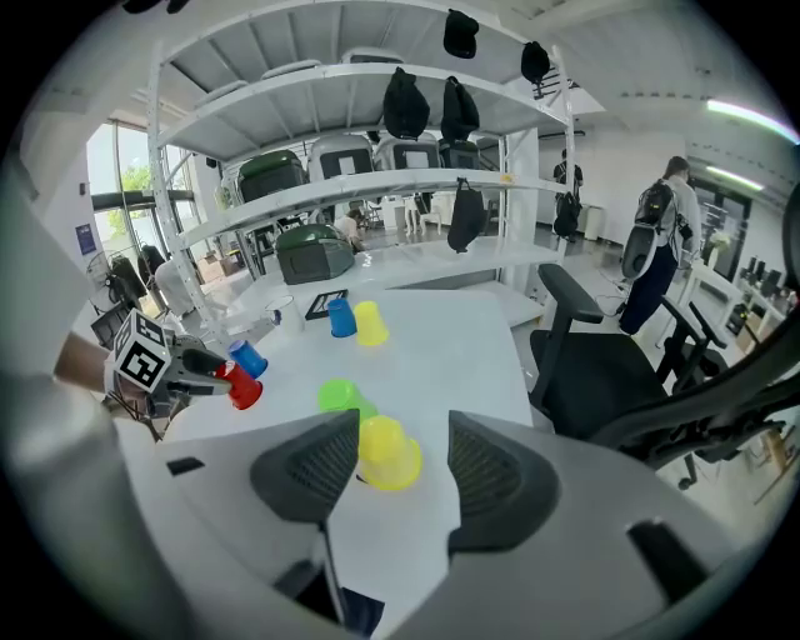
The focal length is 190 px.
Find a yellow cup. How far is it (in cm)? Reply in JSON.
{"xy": [373, 331], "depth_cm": 38.8}
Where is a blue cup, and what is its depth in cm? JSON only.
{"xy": [343, 320], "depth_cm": 41.8}
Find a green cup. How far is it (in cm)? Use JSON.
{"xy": [338, 394], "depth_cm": 20.9}
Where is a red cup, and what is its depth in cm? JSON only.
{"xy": [245, 390], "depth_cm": 27.6}
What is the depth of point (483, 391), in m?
0.269
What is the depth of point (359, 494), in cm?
17.1
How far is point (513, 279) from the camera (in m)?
1.581
